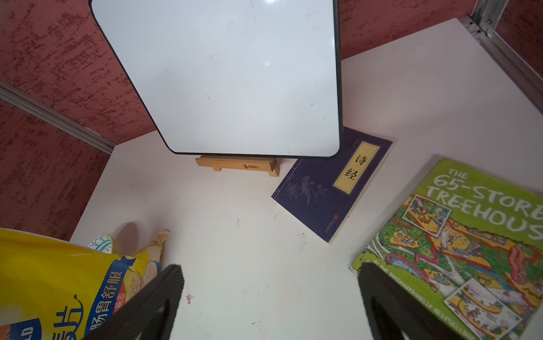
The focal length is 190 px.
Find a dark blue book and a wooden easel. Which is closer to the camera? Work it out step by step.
Dark blue book: pixel (321, 187), depth ≈ 33.0 cm
Wooden easel: pixel (217, 162), depth ≈ 40.5 cm
Compare the depths: 33.0 < 40.5
Answer: dark blue book
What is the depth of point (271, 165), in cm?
34.2
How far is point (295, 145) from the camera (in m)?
0.317
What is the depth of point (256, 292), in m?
0.308
